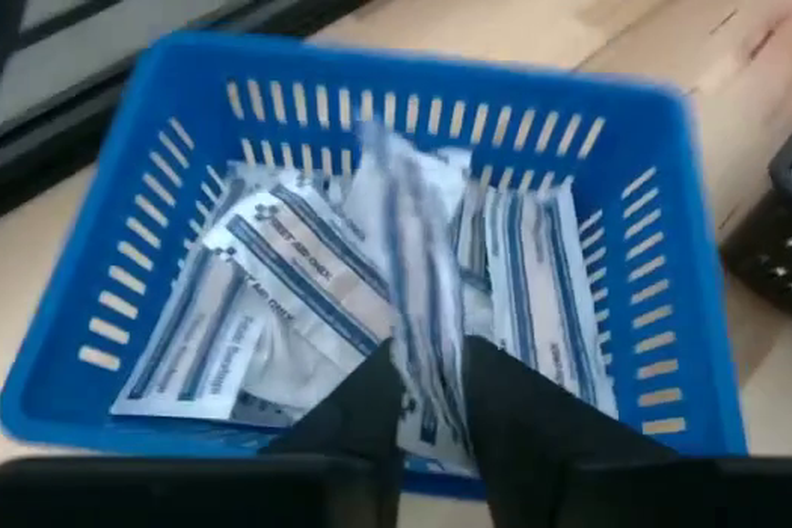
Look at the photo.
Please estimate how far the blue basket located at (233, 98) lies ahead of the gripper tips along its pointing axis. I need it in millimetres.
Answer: around 64 mm
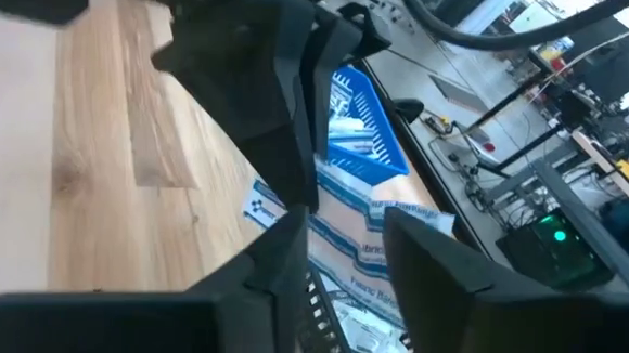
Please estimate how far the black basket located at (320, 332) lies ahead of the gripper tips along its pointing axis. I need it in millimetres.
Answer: around 58 mm
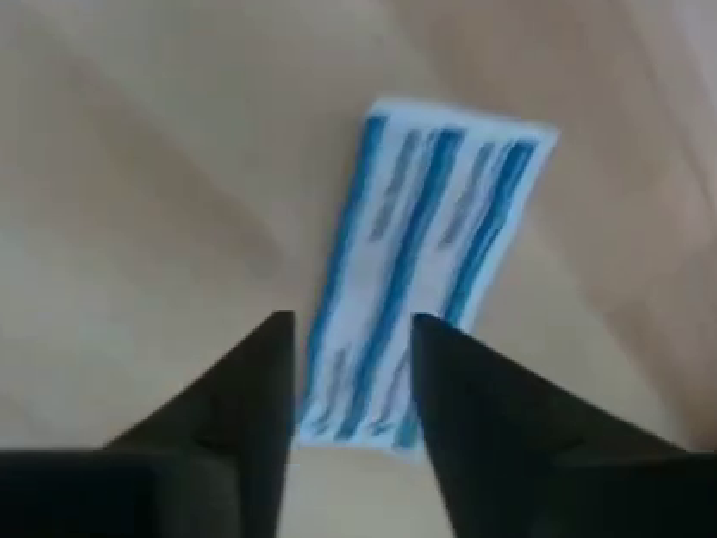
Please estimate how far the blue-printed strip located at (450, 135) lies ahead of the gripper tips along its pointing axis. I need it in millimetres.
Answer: around 11 mm
